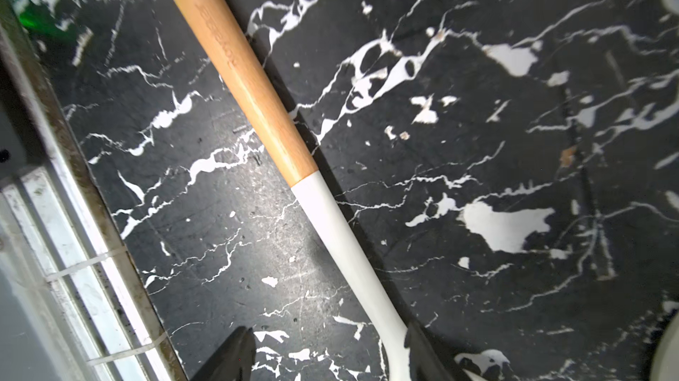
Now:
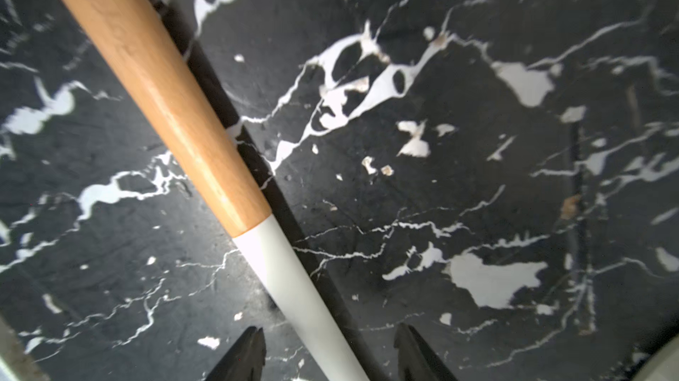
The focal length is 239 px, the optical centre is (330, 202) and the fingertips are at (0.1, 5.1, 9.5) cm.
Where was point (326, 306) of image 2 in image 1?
[361, 248]
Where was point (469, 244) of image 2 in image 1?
[479, 193]
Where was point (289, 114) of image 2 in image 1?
[330, 99]
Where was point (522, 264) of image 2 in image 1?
[529, 211]
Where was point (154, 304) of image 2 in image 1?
[232, 249]
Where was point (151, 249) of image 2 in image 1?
[233, 205]
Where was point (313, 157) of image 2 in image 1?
[348, 129]
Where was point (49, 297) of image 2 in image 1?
[164, 244]
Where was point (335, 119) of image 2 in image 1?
[363, 100]
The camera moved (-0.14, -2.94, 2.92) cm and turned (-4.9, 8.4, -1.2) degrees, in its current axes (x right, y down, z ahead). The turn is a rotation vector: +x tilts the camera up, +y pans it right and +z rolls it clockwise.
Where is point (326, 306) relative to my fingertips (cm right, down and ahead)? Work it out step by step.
Match in image 1: (361, 248)
Lens distortion: small
With the camera's turn undone = (361, 248) rotated by (4.9, -8.4, 1.2) degrees = (325, 227)
Shift in y = 227 - 306 = -79 px
Pixels from centre = 227 - 202 = 25 px
Depth = (focal length * move down - pixels from centre * move ahead) / shift = (239 * (-2.94) - 25 * 2.92) / (-79) = (-702.66 - 73) / (-79) = -775.66 / (-79) = 9.8 cm
Right of the camera ~ -0.1 cm
Down from the camera ~ 4.0 cm
Offset = (right, down, depth) - fingertips = (-0.1, 4.0, 9.8) - (0.1, 5.1, 9.5) = (-0.2, -1.1, 0.3) cm
Would closing now pinch that exact spot? maybe
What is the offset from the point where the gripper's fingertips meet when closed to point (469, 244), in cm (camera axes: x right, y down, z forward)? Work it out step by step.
Match in image 1: (479, 193)
Lens distortion: small
With the camera's turn undone = (479, 193) rotated by (4.9, -8.4, 1.2) degrees = (435, 176)
Shift in y = 176 - 244 = -68 px
Pixels from centre = 176 - 202 = -26 px
Depth = (focal length * move down - pixels from centre * move ahead) / shift = (239 * (-2.94) - (-26) * 2.92) / (-68) = (-702.66 - (-75.92)) / (-68) = -626.74 / (-68) = 9.2 cm
Right of the camera = (x - centre x) * depth / focal length = (469 - 330) * 9.2 / 239 = 5.4 cm
Down from the camera = (y - centre y) * depth / focal length = (244 - 202) * 9.2 / 239 = 1.6 cm
Offset = (right, down, depth) - fingertips = (5.4, 1.6, 9.2) - (0.1, 5.1, 9.5) = (5.3, -3.5, -0.3) cm
Would closing now pinch that exact spot? no
